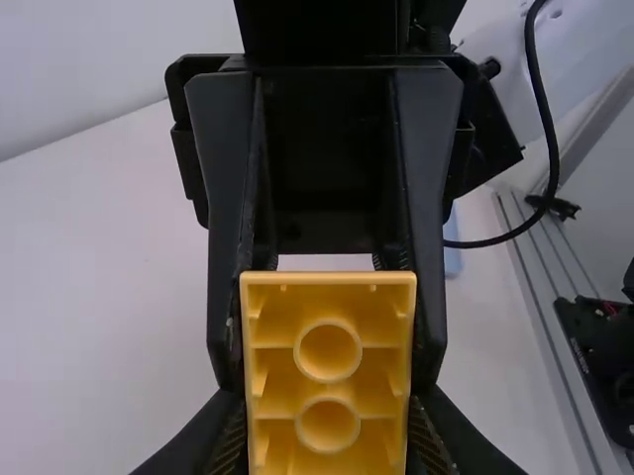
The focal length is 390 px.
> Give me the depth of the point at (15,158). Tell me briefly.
43.4 cm.
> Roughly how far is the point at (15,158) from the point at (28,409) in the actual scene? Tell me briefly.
About 31.7 cm apart.
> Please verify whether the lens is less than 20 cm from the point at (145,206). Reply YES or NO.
NO
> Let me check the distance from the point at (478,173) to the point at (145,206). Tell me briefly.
About 37.0 cm, straight-line.
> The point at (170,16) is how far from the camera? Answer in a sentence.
The point at (170,16) sits about 62.3 cm away.
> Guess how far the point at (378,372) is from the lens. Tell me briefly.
About 8.1 cm.
